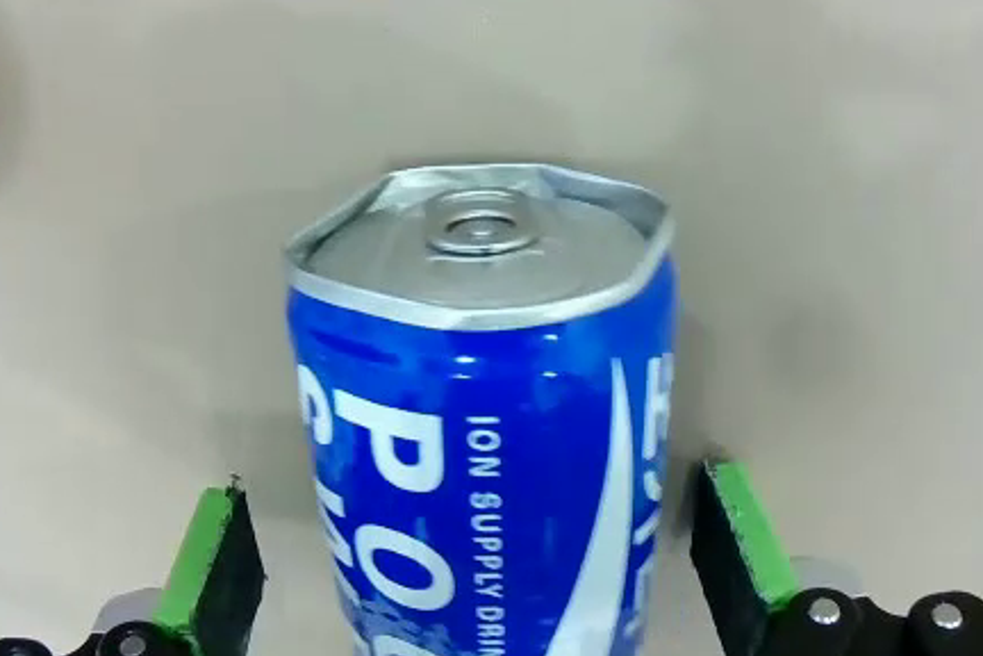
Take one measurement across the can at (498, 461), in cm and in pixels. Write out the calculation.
Actual size: about 4.5 cm
Edge pixels: (315, 468), (663, 455)
Size in the image = sqrt((663 - 315)^2 + (468 - 455)^2) = 348 px
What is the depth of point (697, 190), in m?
0.127
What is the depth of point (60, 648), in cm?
20.8
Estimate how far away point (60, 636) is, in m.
0.205
